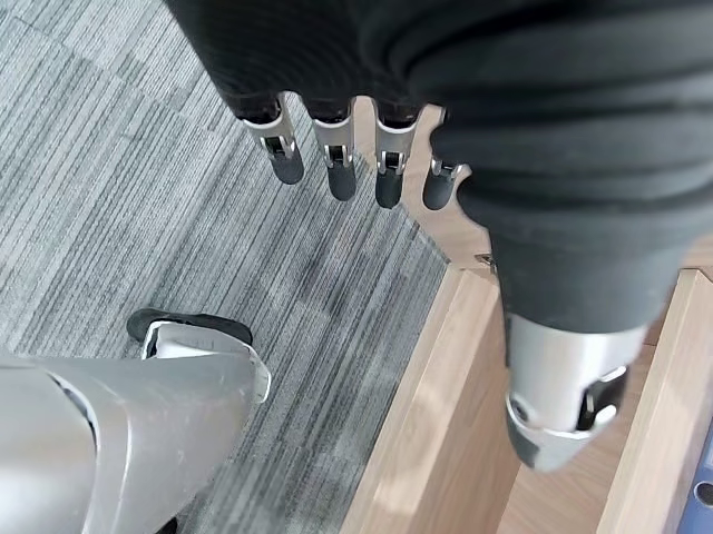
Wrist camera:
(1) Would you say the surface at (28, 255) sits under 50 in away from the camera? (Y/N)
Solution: Y
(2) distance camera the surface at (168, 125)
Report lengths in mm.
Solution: 545 mm from the camera.
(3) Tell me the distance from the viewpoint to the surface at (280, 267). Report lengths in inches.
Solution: I'd say 24.6 in.
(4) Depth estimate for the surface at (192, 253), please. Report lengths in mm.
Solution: Somewhere near 570 mm.
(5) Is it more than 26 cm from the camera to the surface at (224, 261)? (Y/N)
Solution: Y
